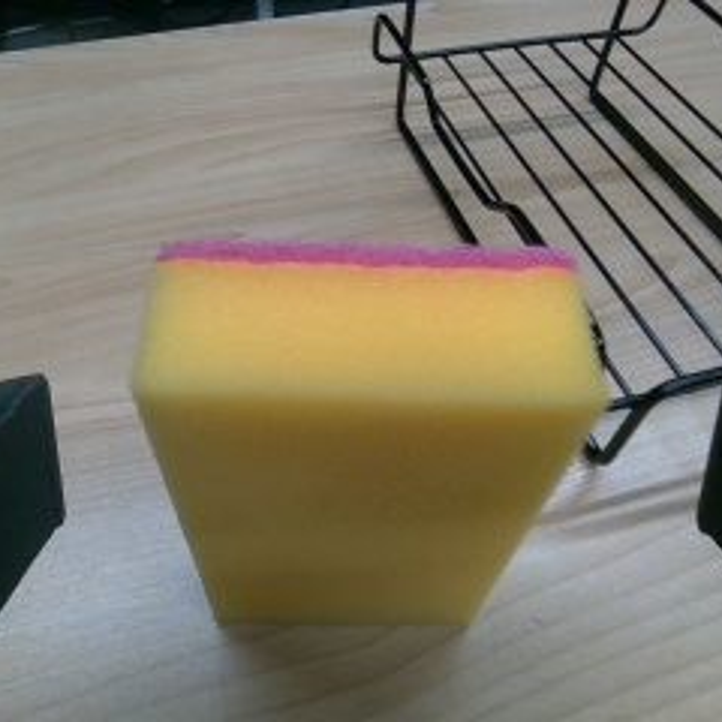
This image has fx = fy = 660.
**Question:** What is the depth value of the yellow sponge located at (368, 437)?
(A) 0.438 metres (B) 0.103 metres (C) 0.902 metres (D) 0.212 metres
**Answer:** (B) 0.103 metres

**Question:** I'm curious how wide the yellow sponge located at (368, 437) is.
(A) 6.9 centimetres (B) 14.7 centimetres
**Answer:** (A) 6.9 centimetres

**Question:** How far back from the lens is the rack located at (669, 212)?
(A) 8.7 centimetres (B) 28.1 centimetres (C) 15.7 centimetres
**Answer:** (B) 28.1 centimetres

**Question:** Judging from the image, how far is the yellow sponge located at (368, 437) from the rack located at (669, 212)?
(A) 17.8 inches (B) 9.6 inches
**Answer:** (B) 9.6 inches

